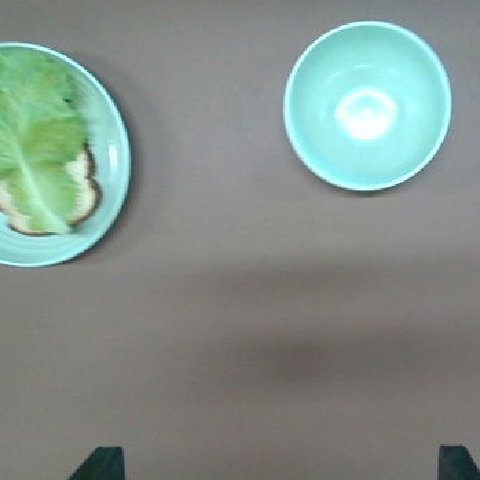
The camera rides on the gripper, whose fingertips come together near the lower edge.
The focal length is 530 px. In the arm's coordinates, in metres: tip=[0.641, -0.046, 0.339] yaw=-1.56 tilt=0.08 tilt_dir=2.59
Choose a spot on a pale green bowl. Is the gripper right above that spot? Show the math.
Pale green bowl: at (369, 99)
Spot straight below the gripper: (321, 265)
Offset right in the picture ≈ 0.046 m
Offset up in the picture ≈ 0.150 m
Picture right, in the arm's axes = (cos(yaw), sin(yaw)) = (cos(-1.56), sin(-1.56)) = (0.011, -1.000)
Picture up, in the arm's axes = (-sin(yaw), cos(yaw)) = (1.000, 0.011)
Move = offset right * picture right + offset up * picture up = 0.046 * (0.011, -1.000) + 0.150 * (1.000, 0.011) = (0.151, -0.044) m
Goal = tip + move = (0.641, -0.046) + (0.151, -0.044) = (0.792, -0.090) m
Length of the move = sqrt(0.151^2 + (-0.044)^2) = 0.157 m
Lined up (within 0.02 m)? 0.157 >= 0.02, so no
